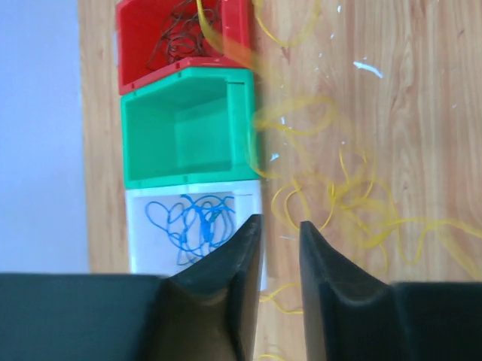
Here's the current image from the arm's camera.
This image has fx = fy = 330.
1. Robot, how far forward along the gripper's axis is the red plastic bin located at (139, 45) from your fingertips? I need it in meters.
Approximately 0.334 meters
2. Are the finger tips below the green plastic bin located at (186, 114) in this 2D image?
Yes
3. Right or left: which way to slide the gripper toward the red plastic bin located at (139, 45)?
Left
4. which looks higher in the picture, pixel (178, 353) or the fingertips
The fingertips
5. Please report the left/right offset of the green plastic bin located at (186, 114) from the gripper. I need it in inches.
5.5 inches left
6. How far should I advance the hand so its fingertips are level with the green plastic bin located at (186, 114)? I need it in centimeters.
Approximately 28.4 centimeters
